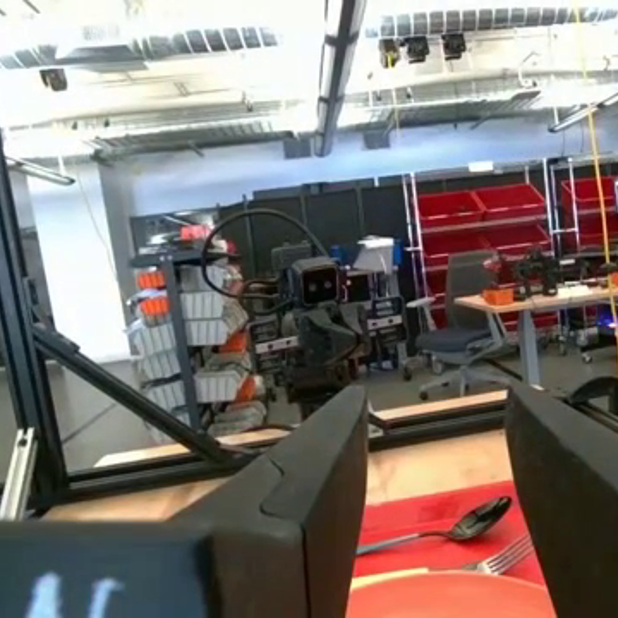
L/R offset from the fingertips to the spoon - 8 centimetres to the right
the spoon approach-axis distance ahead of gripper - 31 centimetres
